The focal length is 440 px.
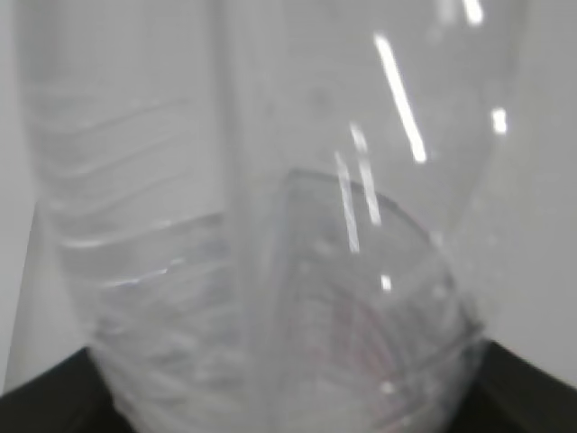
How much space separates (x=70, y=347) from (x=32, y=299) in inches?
2.33

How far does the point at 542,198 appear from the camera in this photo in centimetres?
34.1

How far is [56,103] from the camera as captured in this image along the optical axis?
14.89 inches

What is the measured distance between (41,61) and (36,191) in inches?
4.63

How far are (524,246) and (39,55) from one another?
0.425m

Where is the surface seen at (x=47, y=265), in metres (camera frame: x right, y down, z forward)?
(-0.226, 0.061, 0.415)

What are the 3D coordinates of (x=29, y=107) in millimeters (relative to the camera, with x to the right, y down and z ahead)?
(-226, -80, 386)

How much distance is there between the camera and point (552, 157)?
34.5cm

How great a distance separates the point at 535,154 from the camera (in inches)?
13.72

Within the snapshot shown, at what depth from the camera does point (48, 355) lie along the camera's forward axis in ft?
1.264

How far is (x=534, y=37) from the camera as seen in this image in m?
0.371

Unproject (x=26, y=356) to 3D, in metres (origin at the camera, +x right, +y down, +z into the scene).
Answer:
(-0.228, 0.135, 0.385)

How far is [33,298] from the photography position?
402 millimetres

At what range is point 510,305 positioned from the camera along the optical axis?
0.334m

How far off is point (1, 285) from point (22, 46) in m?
0.203

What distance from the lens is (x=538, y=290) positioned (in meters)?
0.330
